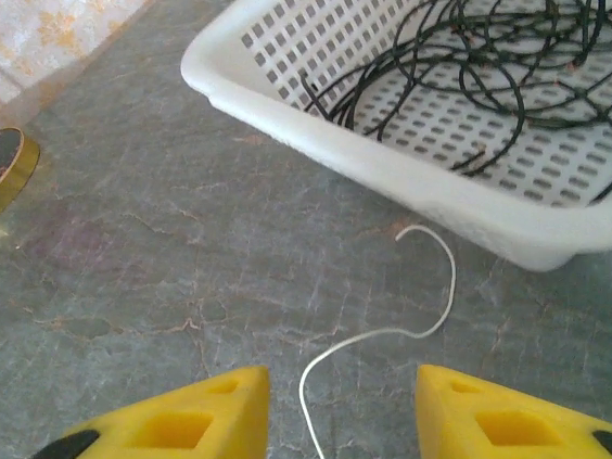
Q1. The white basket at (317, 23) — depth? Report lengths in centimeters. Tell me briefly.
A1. The depth is 29.8cm.

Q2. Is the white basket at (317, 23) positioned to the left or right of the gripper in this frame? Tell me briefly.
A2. Left.

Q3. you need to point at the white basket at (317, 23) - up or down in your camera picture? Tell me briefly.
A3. In the picture, up.

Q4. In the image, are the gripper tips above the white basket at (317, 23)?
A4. No.

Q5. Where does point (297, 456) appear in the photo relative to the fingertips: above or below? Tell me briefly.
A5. In the photo, point (297, 456) is below the fingertips.

